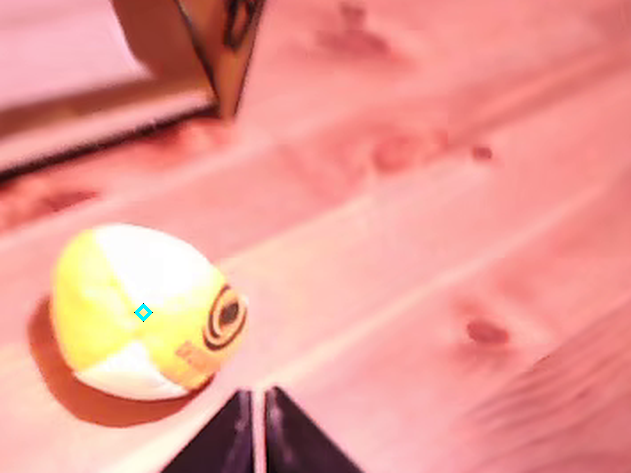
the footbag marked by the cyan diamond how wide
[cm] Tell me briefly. About 5.6 centimetres, judging by the image.
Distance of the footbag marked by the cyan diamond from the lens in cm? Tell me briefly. 21.9 centimetres or so.
